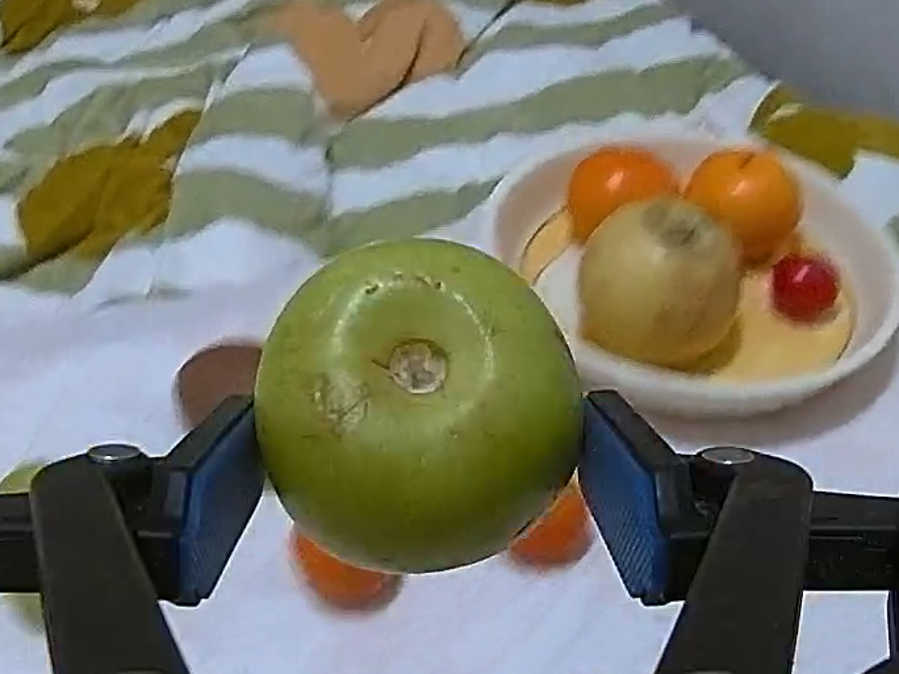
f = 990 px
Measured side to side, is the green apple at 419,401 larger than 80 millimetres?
no
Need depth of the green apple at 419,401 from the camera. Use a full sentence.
The green apple at 419,401 has a depth from the camera of 130 millimetres.
